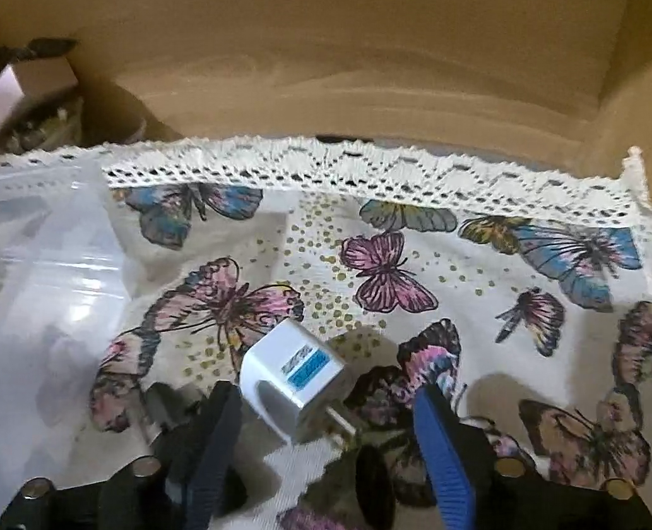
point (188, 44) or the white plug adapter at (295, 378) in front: The white plug adapter at (295, 378).
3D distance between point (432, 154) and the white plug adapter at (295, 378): 16.1 cm.
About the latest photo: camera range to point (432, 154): 22.2 cm.
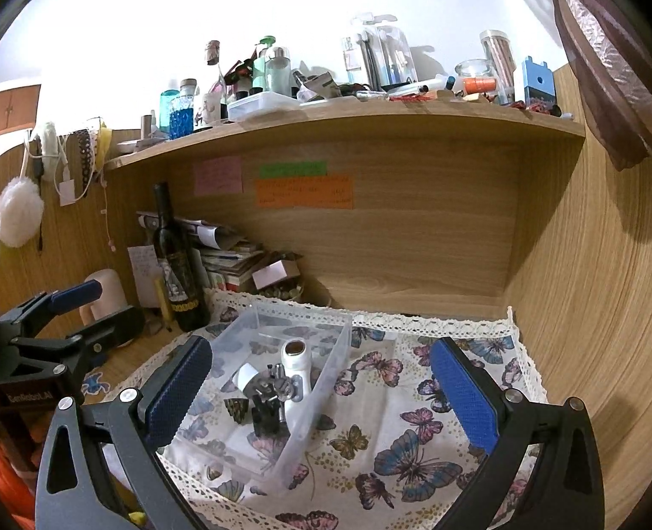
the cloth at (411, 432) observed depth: 25.1 cm.
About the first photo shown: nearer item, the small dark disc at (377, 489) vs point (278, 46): The small dark disc at (377, 489).
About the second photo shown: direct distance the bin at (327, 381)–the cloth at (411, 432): 12.6 cm.
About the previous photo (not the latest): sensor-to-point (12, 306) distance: 18.1 cm.
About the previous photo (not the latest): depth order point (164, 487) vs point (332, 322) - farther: Point (332, 322).
